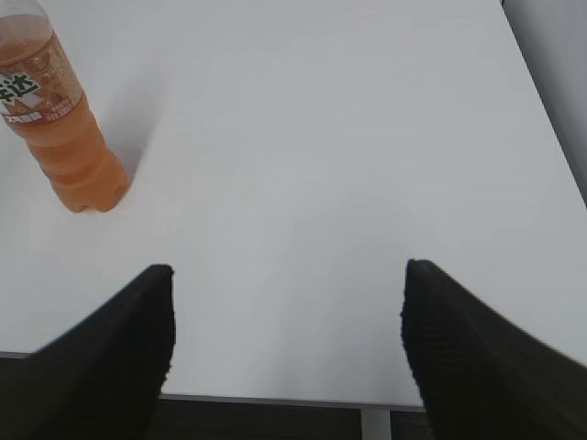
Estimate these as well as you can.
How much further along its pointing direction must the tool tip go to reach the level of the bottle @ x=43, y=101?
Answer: 23.8 centimeters
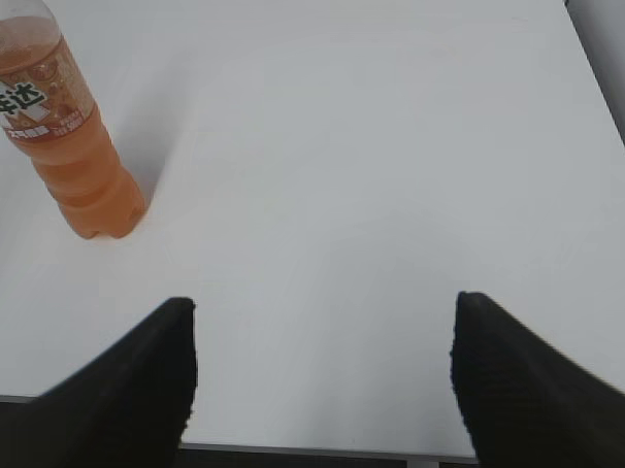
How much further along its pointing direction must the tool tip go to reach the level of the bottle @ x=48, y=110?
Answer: 23.7 centimeters
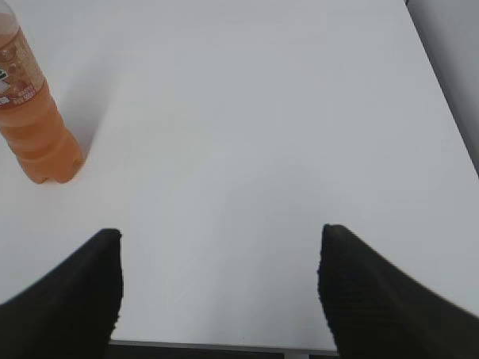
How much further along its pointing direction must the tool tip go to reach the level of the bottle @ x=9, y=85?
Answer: 23.7 centimeters
